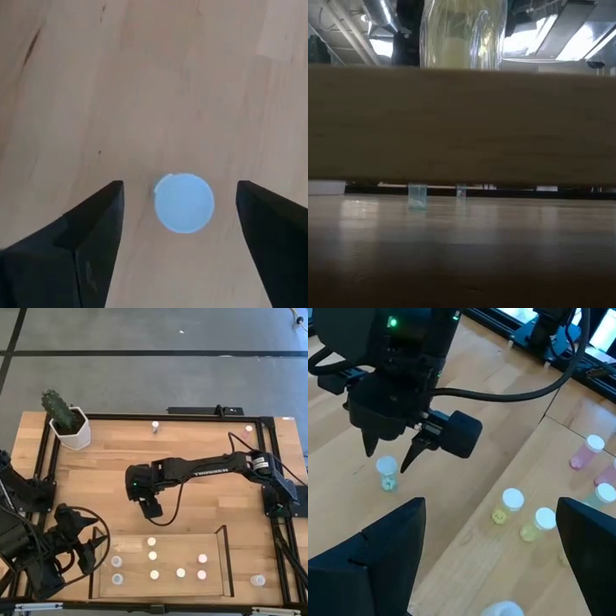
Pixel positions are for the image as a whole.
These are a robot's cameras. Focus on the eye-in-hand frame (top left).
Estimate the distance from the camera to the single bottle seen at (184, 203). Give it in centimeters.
around 11.8 centimeters

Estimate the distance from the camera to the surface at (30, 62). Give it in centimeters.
around 17.8 centimeters

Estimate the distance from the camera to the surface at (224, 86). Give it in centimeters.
around 18.7 centimeters

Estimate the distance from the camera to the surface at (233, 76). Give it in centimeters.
around 18.8 centimeters

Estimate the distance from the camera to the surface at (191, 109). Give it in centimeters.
around 18.4 centimeters

